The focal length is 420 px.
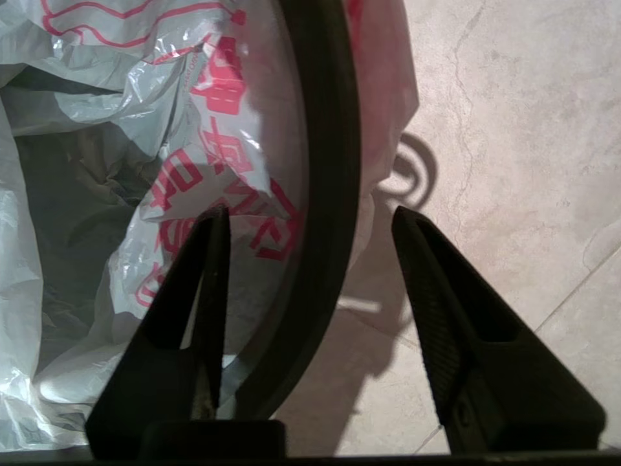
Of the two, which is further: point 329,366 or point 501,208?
point 329,366

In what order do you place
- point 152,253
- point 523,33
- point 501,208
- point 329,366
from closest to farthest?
1. point 152,253
2. point 523,33
3. point 501,208
4. point 329,366

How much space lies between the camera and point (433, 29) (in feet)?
1.091

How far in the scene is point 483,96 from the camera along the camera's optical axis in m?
0.351

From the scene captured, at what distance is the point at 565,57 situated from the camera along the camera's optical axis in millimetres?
339

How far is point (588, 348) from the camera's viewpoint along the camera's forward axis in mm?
443

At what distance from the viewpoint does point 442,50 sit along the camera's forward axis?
0.338 metres

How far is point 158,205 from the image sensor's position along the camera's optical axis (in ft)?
0.388

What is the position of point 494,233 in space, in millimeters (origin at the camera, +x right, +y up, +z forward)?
(170, -1, 398)

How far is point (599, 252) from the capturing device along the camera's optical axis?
1.319ft

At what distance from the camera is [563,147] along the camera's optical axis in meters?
0.366

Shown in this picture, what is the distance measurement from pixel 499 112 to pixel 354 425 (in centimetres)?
37.6

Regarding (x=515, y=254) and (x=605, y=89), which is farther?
(x=515, y=254)

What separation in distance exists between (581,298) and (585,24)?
246 millimetres

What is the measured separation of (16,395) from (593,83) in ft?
1.386

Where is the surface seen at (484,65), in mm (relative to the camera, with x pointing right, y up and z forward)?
(138, 134, 342)

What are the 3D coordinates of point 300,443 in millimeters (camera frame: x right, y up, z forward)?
(-12, -256, 511)

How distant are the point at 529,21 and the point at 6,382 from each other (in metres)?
0.393

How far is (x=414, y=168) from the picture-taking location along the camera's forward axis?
1.235ft

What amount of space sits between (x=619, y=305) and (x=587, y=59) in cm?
23.7

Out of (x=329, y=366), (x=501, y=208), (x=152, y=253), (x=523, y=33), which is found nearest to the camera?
(x=152, y=253)

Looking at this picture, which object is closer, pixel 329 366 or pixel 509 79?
pixel 509 79
